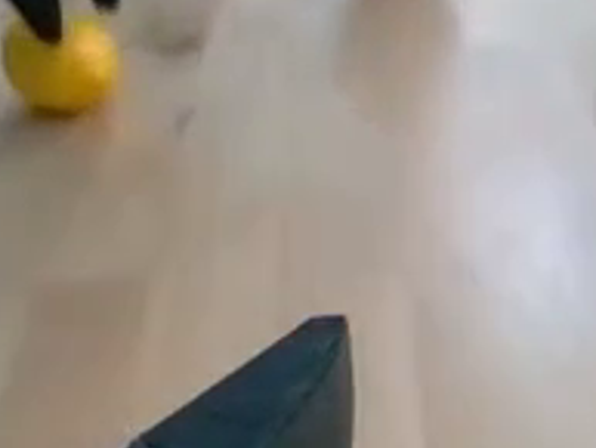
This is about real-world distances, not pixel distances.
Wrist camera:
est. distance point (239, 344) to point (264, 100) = 18.8 cm
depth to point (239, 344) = 34.8 cm
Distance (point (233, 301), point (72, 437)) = 7.5 cm
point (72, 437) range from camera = 32.3 cm
